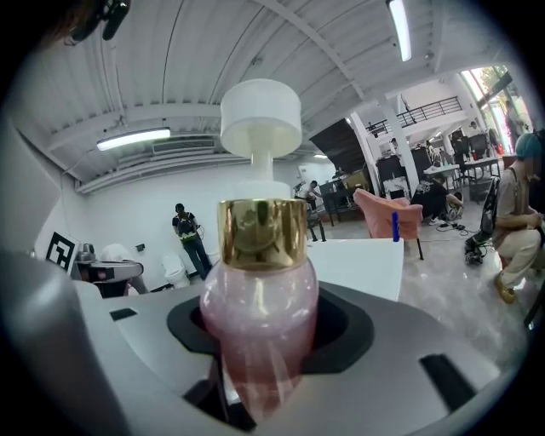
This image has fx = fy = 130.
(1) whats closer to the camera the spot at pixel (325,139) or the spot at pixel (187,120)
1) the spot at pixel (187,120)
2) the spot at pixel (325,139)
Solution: 1) the spot at pixel (187,120)
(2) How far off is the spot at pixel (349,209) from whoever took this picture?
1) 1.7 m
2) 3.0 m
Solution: 2) 3.0 m
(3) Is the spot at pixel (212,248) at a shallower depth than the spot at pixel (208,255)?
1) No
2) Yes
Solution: 1) No
